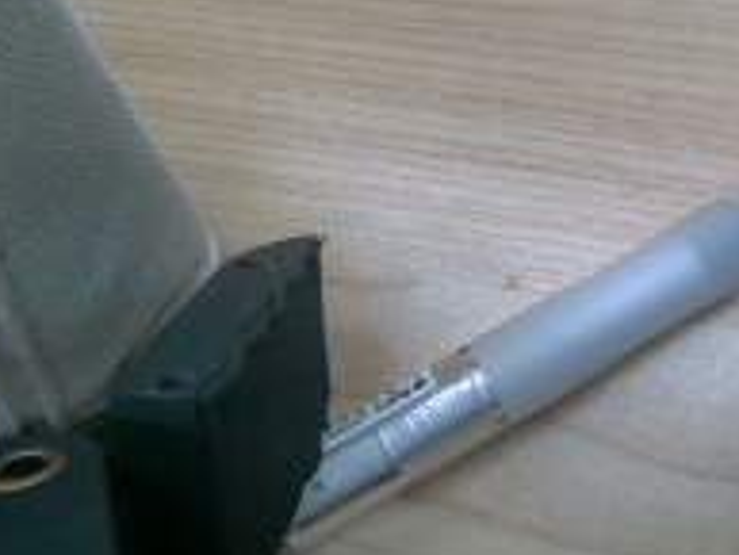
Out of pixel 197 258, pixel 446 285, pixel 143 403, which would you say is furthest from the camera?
pixel 446 285

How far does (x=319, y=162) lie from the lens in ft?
0.418

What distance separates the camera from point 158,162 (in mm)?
93

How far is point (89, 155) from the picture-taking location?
81 mm

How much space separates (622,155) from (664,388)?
0.034 meters

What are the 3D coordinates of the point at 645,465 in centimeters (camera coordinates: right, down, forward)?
(3.5, 2.4, 10.2)

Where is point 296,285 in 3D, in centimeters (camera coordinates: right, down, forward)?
(-0.7, 0.1, 8.6)

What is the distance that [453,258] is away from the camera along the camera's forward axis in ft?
0.384

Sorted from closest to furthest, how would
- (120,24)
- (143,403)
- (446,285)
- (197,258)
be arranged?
(143,403)
(197,258)
(446,285)
(120,24)

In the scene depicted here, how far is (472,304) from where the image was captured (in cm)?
11.4

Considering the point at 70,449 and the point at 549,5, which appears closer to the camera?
the point at 70,449

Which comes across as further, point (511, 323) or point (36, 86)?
point (511, 323)

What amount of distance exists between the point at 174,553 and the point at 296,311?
0.025 metres

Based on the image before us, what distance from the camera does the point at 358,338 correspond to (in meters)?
0.117

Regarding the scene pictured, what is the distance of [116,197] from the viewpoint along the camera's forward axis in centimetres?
8.8

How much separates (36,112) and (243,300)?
0.077 ft

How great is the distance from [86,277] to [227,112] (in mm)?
52

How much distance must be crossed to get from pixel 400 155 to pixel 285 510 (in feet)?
0.196

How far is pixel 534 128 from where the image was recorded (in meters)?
0.120

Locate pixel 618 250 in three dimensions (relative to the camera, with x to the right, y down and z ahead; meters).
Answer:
(0.034, -0.004, 0.111)

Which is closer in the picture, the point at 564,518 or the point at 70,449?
the point at 70,449

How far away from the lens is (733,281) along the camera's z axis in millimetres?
102

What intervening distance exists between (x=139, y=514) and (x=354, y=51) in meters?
0.084
